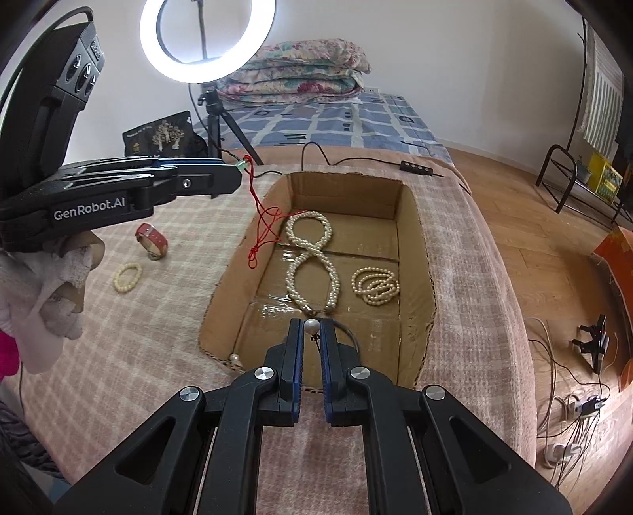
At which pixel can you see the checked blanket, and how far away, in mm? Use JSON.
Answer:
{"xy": [166, 325], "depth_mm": 233}

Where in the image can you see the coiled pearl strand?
(374, 279)

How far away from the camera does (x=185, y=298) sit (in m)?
0.256

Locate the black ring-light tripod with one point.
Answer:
[213, 104]

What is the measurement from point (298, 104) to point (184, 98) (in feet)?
1.670

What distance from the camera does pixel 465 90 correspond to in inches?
38.92

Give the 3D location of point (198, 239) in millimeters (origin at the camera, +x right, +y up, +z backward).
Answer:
(-163, 34, -323)

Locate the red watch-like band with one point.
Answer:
(152, 240)

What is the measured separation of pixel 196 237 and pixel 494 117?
1796mm

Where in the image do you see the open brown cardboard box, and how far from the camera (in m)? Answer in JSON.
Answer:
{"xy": [415, 246], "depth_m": 0.228}

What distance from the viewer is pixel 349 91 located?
85.4 centimetres

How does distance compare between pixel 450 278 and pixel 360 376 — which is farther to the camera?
pixel 450 278

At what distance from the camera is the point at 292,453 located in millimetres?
153

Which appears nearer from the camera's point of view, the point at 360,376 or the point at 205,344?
the point at 360,376

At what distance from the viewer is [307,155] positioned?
1.572 feet

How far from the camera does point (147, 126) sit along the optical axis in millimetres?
398

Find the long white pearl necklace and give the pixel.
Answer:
(313,254)

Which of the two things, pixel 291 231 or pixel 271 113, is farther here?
pixel 271 113

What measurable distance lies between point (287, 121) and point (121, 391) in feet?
2.785

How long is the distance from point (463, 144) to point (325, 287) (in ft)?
5.428

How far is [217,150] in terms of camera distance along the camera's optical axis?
0.379m

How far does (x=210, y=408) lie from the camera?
0.062 m

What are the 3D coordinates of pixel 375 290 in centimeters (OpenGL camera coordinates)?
(6.5, -2.8, -24.3)
